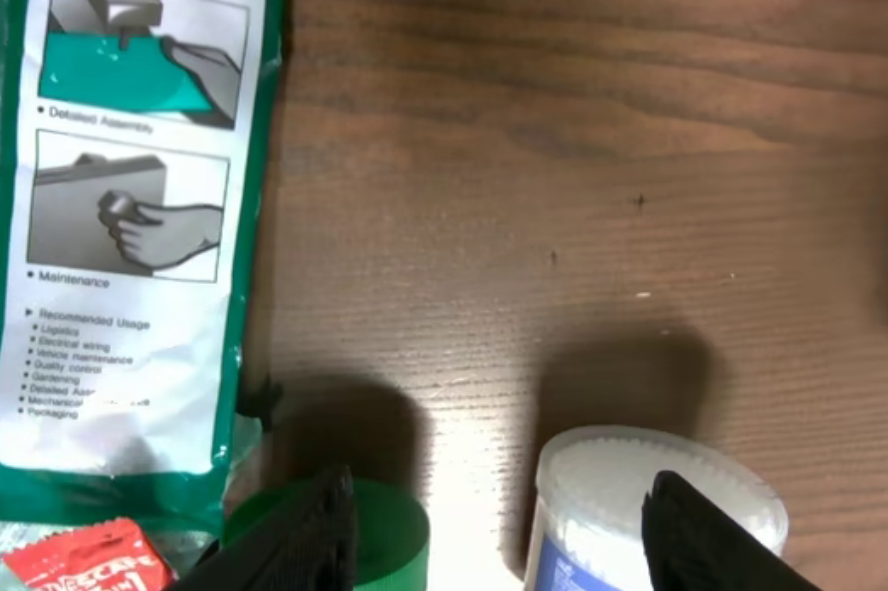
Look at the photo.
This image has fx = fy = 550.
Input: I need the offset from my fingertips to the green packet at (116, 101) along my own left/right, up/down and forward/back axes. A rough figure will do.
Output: Move the gripper 0.11 metres to the left, 0.06 metres up and 0.10 metres forward.
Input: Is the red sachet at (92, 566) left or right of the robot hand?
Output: That's left.
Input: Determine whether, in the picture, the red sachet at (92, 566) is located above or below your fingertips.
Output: The red sachet at (92, 566) appears below the fingertips in the picture.
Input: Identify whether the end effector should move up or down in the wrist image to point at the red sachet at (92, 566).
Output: Shift down, then it points at the red sachet at (92, 566).
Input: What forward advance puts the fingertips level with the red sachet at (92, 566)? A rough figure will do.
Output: 0.04 metres along the approach axis.
